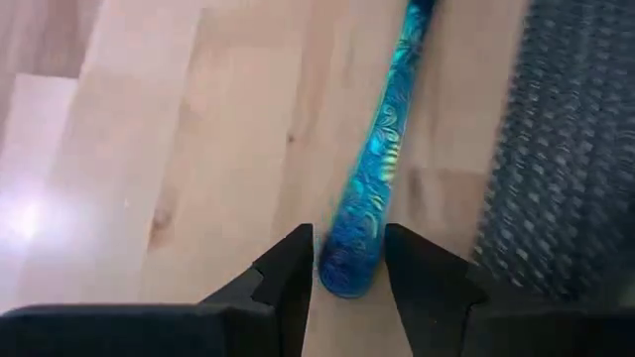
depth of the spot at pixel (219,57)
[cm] 13.5
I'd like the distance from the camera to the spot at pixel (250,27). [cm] 13.6
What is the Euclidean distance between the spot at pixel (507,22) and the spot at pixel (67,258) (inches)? 7.7
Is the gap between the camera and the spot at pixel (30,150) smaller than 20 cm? yes
